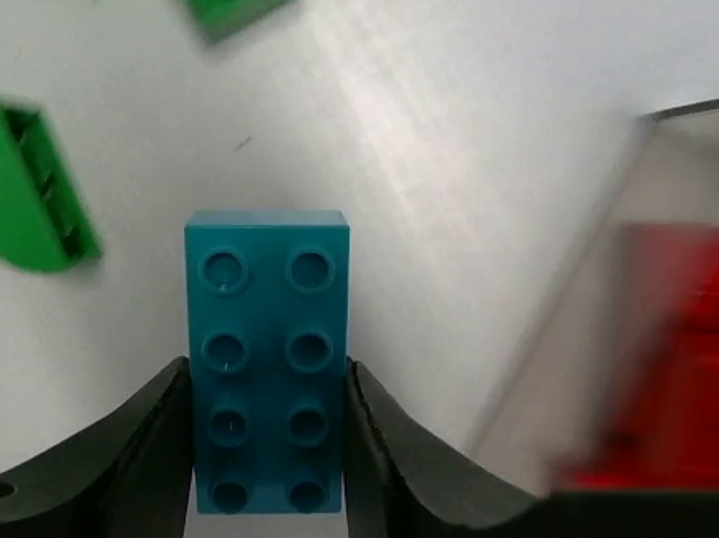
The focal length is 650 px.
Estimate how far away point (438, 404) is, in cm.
20.5
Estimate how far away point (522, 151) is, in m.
0.190
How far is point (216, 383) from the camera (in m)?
0.133
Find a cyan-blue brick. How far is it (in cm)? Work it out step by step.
Pixel: (267, 269)
Opposite edges: (191, 361), (345, 361)
Size in pixels = 345 - 191 = 154 px
Actual size: about 3.1 cm
Depth = focal length * actual size / size in pixels = 650 * 3.1 / 154 = 13.1 cm
